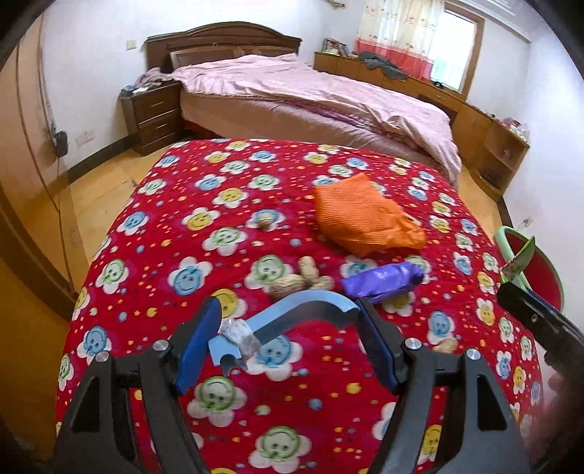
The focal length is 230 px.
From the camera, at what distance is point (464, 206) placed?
32.8 centimetres

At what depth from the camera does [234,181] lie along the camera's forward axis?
288 mm

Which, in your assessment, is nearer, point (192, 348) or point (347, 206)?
point (192, 348)

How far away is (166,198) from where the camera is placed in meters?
0.252

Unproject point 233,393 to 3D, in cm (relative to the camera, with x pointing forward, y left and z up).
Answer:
(12.6, 3.9, -10.5)

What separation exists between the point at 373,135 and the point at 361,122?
8.7 cm

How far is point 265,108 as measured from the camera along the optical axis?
1.013 metres

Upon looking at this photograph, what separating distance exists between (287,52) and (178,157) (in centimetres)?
290.8

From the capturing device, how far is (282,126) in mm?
1016

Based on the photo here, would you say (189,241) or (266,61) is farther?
(266,61)

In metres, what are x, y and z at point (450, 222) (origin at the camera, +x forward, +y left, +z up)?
(0.283, -0.250, 0.029)

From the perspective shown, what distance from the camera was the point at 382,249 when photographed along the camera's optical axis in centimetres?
22.9

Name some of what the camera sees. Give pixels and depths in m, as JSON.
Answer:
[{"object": "red bench", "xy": [219, 204], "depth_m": 0.255}]

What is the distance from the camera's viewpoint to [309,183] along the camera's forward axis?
0.299 meters

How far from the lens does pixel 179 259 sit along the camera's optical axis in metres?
0.195

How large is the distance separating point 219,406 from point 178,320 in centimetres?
7.6

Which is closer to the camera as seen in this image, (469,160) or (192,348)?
(192,348)

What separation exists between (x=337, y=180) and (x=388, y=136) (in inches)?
27.38
